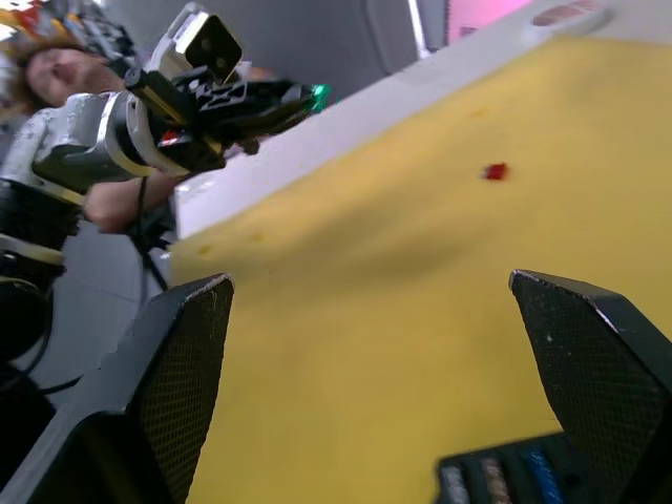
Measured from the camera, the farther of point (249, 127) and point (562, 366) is point (249, 127).
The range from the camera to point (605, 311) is 7.0 cm.
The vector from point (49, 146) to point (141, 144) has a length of 9.2 cm.
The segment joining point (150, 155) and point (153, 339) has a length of 25.8 cm.
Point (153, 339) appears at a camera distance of 6.5 cm.
